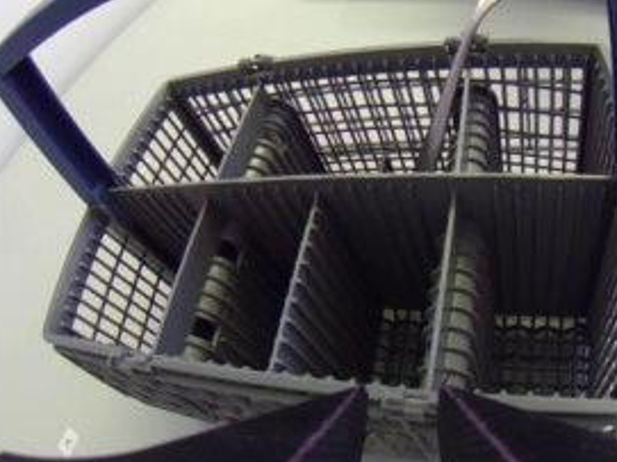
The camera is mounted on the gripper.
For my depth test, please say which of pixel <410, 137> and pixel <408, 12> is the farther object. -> Pixel <408, 12> is the farther one.
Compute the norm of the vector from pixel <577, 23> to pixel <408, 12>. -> I'd say 14.9 cm.
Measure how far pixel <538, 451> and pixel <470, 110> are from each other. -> That's roughly 17.2 cm.
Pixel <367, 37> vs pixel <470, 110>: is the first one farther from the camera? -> yes
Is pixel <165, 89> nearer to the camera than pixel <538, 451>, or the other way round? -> pixel <538, 451>
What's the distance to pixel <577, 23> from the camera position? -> Depth: 35.2 cm.
